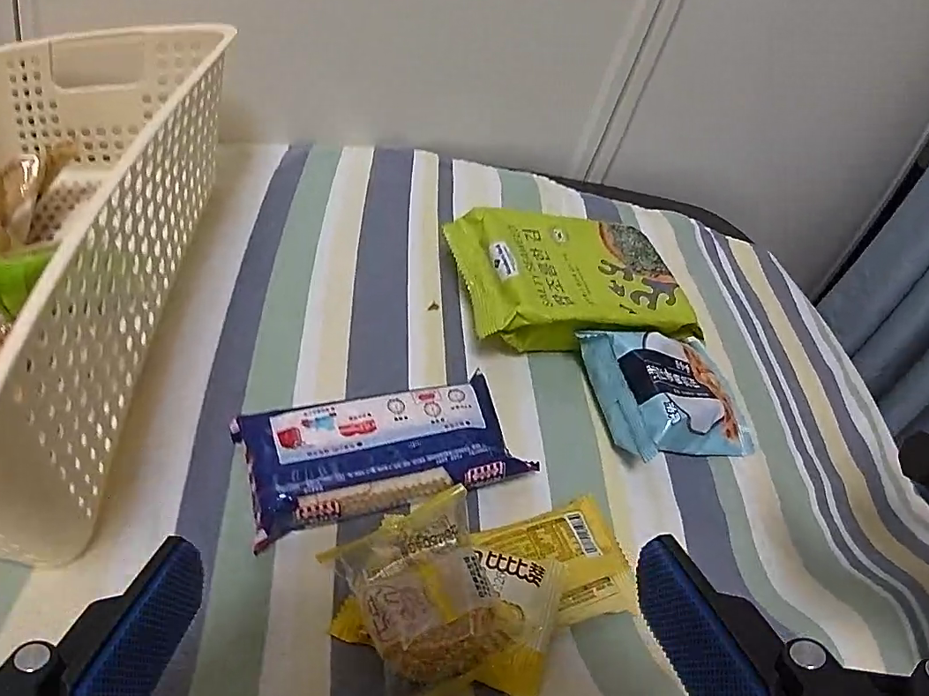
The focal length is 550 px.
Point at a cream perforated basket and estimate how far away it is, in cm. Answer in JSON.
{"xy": [11, 482], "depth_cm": 11.6}
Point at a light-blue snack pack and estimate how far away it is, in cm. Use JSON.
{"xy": [663, 399], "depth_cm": 23.8}
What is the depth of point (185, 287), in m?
0.262
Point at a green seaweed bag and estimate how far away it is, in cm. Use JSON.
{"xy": [545, 280], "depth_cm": 27.0}
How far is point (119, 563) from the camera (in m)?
0.175
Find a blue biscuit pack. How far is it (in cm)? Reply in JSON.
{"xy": [340, 459], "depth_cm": 20.4}
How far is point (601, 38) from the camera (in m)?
0.319
